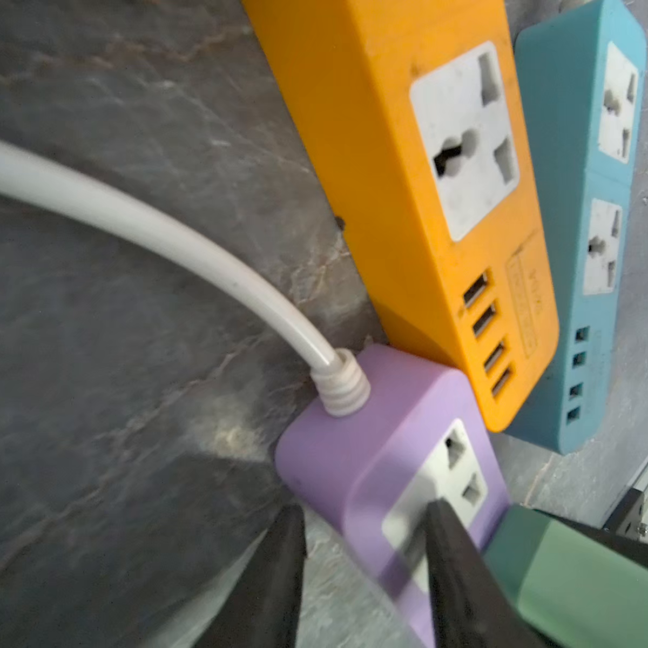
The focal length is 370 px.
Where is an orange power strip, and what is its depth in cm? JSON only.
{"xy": [395, 75], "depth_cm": 7.2}
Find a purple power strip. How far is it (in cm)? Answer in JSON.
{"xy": [348, 462], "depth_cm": 8.3}
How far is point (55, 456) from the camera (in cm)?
7.0
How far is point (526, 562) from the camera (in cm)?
10.5
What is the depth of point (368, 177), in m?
0.09
